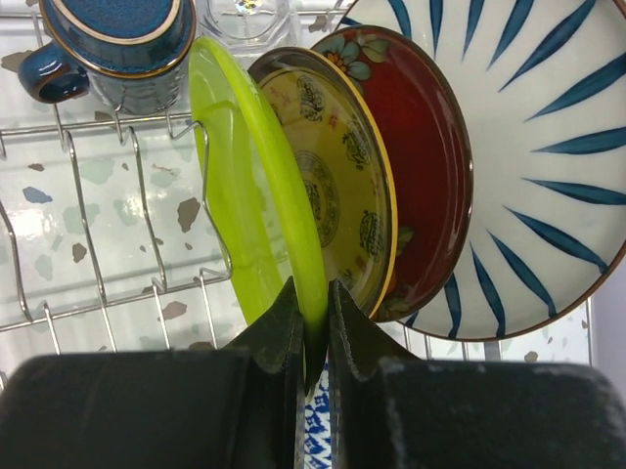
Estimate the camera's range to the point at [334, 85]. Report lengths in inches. It's roughly 6.5 inches from the lens.
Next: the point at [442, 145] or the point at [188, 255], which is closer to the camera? The point at [442, 145] is closer.
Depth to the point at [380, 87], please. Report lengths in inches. 7.5 inches from the camera.
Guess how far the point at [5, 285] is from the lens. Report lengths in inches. I'd say 9.4 inches.
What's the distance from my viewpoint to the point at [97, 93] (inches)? 8.6 inches.
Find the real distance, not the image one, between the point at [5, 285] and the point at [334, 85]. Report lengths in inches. Just about 9.3 inches.
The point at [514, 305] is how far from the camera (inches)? Approximately 7.5 inches.
